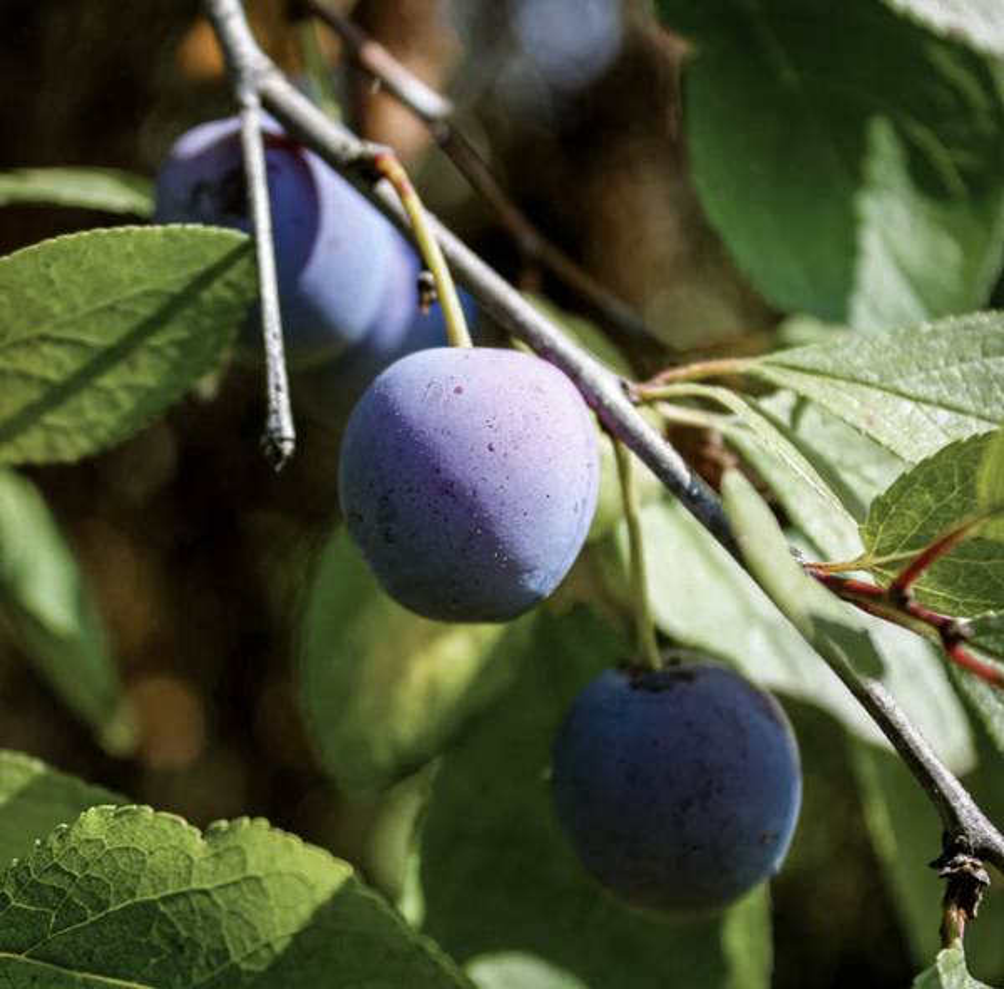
In this photo, of the plum near <469, 482> and the blurred leaf near <770, 636>, the one closer to the camera is the plum.
The camera is separated from the plum stem near <636, 561> by 201 mm.
In the real scene, the plum stem near <636, 561> and the plum near <469, 482> are separated by 39 mm, point to point.
Looking at pixel <867, 199> and pixel <688, 802>, the camera sits closer to pixel <688, 802>.
Pixel <74, 424> sits 205 mm from the camera.
